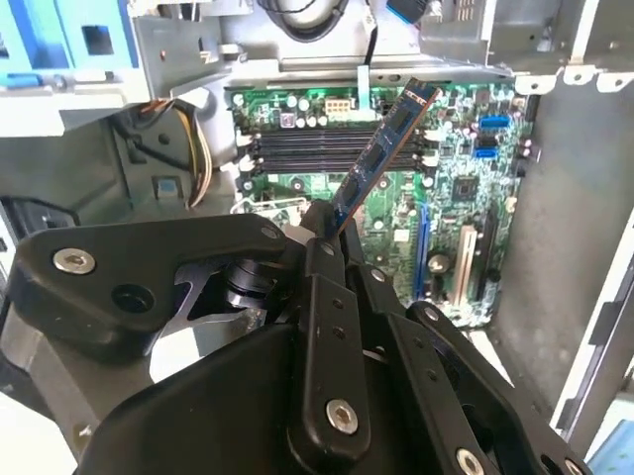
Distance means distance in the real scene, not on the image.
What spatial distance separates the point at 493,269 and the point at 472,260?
2.9 centimetres

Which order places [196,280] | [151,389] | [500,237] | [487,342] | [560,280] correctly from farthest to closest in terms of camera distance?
[487,342] > [500,237] > [560,280] > [196,280] > [151,389]

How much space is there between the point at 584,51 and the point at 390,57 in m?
0.161

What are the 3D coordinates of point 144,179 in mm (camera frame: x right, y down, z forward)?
(-156, -52, 354)

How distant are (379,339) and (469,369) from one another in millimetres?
24

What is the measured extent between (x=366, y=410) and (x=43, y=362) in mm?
55

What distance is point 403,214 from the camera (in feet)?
1.162

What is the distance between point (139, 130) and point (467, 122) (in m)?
0.274

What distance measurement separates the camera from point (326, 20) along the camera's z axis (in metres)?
0.294

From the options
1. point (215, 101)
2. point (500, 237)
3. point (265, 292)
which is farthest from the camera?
point (500, 237)

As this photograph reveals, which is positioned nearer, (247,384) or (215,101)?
(247,384)

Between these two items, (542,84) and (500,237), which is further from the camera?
(500,237)

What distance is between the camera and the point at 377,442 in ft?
0.223

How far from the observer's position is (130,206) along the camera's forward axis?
36.1cm

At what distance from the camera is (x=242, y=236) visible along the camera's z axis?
0.348 ft

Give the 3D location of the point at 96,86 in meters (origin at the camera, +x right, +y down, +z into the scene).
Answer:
(-0.097, -0.066, 0.171)

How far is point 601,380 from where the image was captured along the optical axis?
23.5 centimetres

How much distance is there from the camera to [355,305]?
0.095 meters

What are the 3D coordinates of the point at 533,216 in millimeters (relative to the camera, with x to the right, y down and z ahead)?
(182, -17, 326)

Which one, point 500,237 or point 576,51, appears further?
point 500,237

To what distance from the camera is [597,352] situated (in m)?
0.228

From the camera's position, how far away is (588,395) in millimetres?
241
